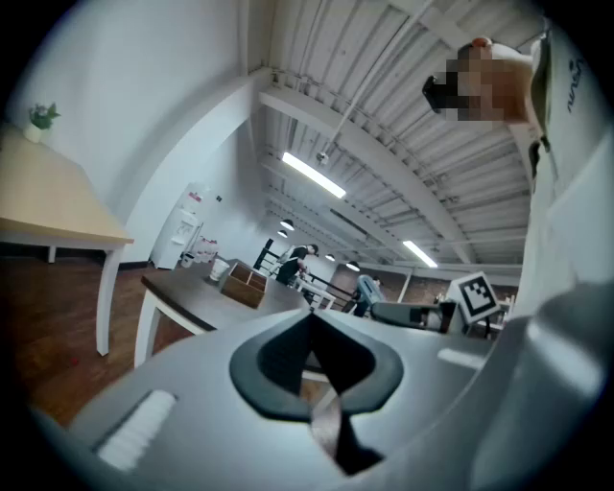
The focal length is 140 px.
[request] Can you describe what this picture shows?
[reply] A fisheye view from a gripper shows a large white-walled room with tables, ceiling lights, a few people in the background and a person standing close by on the right.
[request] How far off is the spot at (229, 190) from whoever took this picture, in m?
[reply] 2.74 m
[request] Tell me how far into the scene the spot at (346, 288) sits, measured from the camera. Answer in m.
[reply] 4.81 m
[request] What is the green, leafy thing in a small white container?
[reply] A potted plant
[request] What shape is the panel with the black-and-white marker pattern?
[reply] It is square.
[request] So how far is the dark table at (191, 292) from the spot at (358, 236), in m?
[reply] 4.33 m
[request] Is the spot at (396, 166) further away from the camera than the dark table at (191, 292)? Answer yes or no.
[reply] Yes
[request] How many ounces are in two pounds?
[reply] 32 ounces
